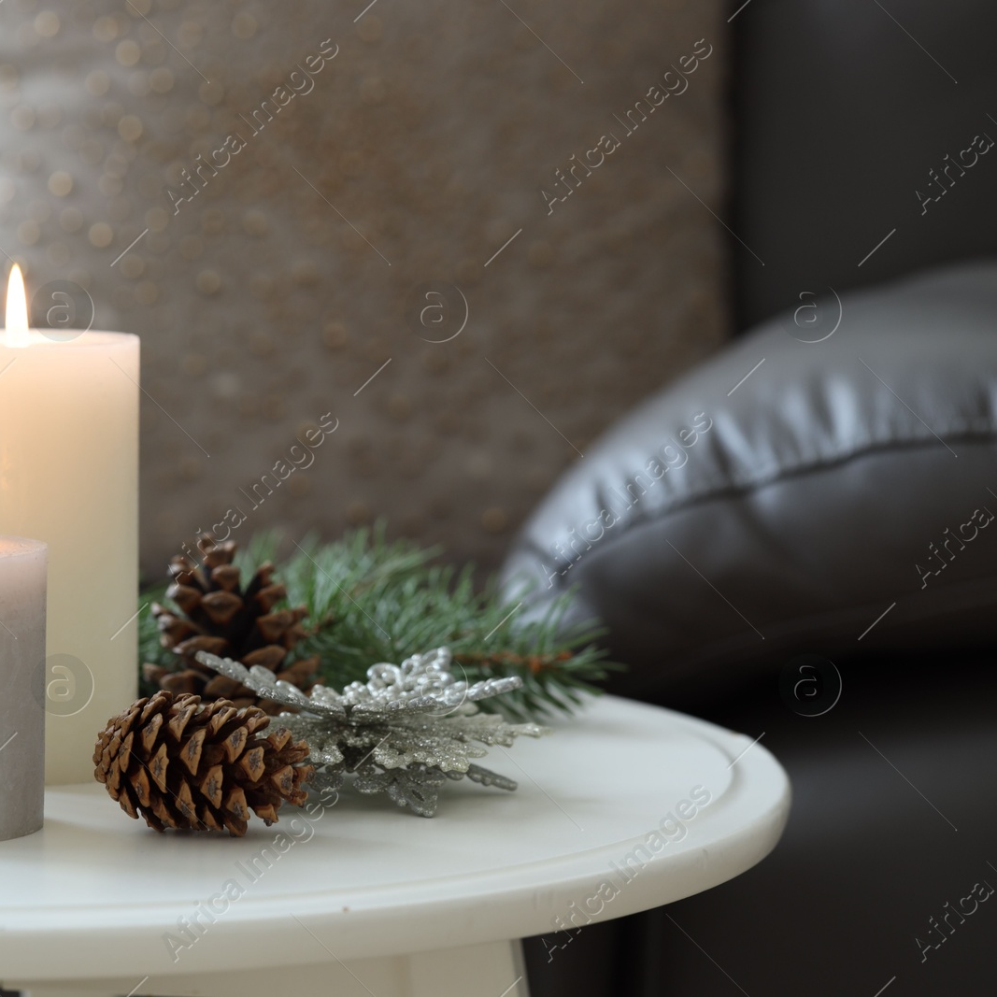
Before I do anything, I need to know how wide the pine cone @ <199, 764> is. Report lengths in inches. 1.5 inches
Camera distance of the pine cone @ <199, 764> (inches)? 25.3 inches
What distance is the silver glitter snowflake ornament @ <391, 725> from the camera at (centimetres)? 70.6 centimetres
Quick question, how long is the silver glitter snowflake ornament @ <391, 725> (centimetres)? 11.3 centimetres
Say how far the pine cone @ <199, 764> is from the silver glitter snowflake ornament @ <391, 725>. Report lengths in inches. 3.4 inches
